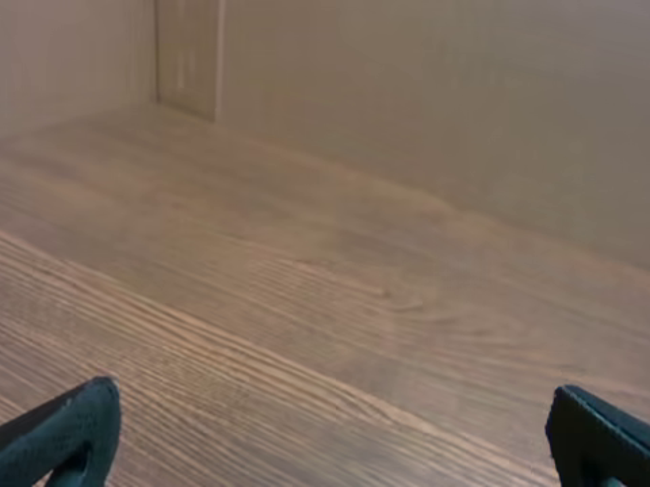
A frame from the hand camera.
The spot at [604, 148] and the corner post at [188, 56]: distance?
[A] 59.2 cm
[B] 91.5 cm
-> [A] 59.2 cm
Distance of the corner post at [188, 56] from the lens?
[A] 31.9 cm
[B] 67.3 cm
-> [B] 67.3 cm
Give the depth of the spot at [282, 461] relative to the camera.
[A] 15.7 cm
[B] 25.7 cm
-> [B] 25.7 cm
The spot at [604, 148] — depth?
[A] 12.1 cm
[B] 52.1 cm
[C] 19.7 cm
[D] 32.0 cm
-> [B] 52.1 cm
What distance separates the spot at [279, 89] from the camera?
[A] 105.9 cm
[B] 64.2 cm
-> [B] 64.2 cm
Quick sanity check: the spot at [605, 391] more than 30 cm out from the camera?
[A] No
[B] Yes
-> [B] Yes
